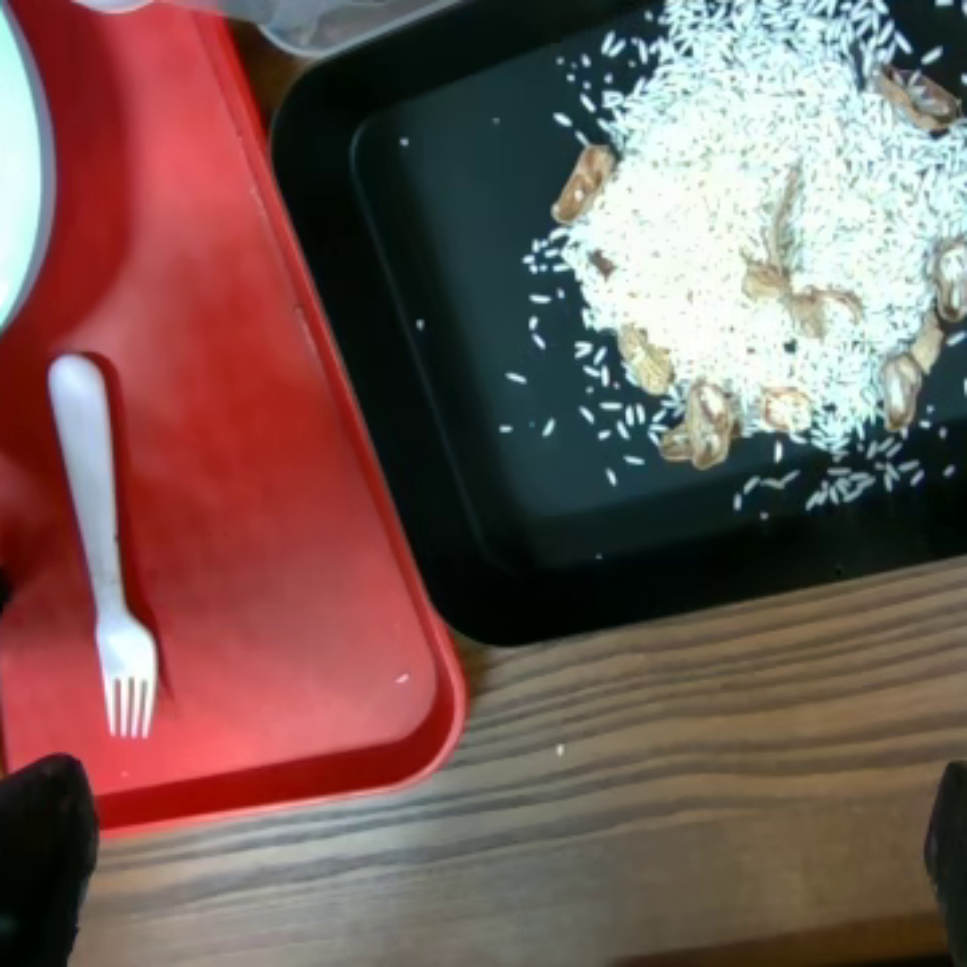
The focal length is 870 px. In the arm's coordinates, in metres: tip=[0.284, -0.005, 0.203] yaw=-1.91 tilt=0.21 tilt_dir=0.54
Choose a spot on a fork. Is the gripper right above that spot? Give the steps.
Fork: at (73, 374)
Spot straight below the gripper: (613, 405)
Error right in the picture ≈ -0.199 m
Error up in the picture ≈ 0.005 m
Picture right, in the arm's axes = (cos(yaw), sin(yaw)) = (cos(-1.91), sin(-1.91)) = (-0.333, -0.943)
Picture up, in the arm's axes = (-sin(yaw), cos(yaw)) = (0.943, -0.333)
Move = error right * picture right + error up * picture up = -0.199 * (-0.333, -0.943) + 0.005 * (0.943, -0.333) = (0.071, 0.186) m
Goal = tip + move = (0.284, -0.005) + (0.071, 0.186) = (0.355, 0.181) m
Length of the move = sqrt(0.071^2 + 0.186^2) = 0.199 m
Lined up (within 0.02 m)? 0.199 >= 0.02, so no
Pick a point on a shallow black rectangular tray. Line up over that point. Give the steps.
Shallow black rectangular tray: at (420, 183)
Spot straight below the gripper: (613, 405)
Error right in the picture ≈ -0.065 m
Error up in the picture ≈ 0.071 m
Picture right, in the arm's axes = (cos(yaw), sin(yaw)) = (cos(-1.91), sin(-1.91)) = (-0.333, -0.943)
Picture up, in the arm's axes = (-sin(yaw), cos(yaw)) = (0.943, -0.333)
Move = error right * picture right + error up * picture up = -0.065 * (-0.333, -0.943) + 0.071 * (0.943, -0.333) = (0.089, 0.038) m
Goal = tip + move = (0.284, -0.005) + (0.089, 0.038) = (0.373, 0.033) m
Length of the move = sqrt(0.089^2 + 0.038^2) = 0.097 m
Lined up to begin with (within 0.02 m)? 0.097 >= 0.02, so no
